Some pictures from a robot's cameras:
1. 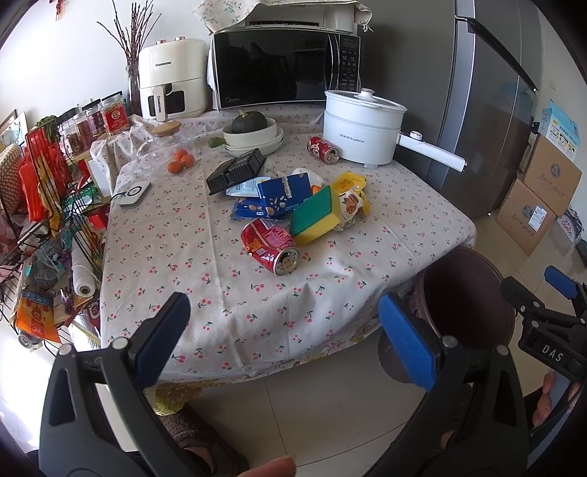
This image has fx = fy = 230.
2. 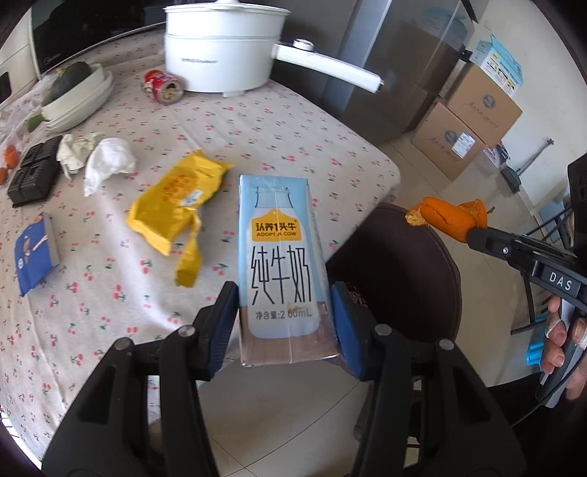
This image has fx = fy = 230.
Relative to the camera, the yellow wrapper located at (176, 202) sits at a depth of 200 millimetres.
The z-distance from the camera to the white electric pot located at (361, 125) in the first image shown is 483 millimetres.
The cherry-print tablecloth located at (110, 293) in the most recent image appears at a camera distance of 162 millimetres.
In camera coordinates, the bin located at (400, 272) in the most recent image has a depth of 394 millimetres.
